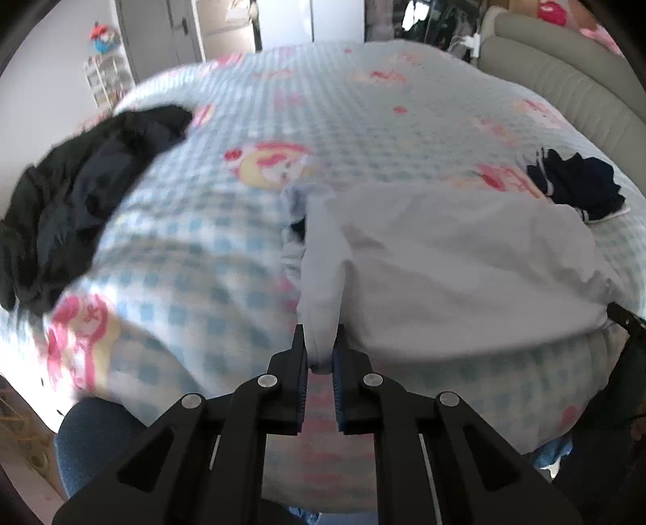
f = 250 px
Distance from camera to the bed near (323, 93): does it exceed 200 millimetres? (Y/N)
Y.

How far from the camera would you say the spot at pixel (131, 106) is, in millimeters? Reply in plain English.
It's about 732 millimetres away.

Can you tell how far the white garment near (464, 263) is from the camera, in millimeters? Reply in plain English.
167 millimetres from the camera.

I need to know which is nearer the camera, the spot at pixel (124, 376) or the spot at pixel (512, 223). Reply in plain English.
The spot at pixel (124, 376), it seems.

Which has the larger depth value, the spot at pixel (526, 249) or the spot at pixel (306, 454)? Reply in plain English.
The spot at pixel (526, 249) is the more distant one.

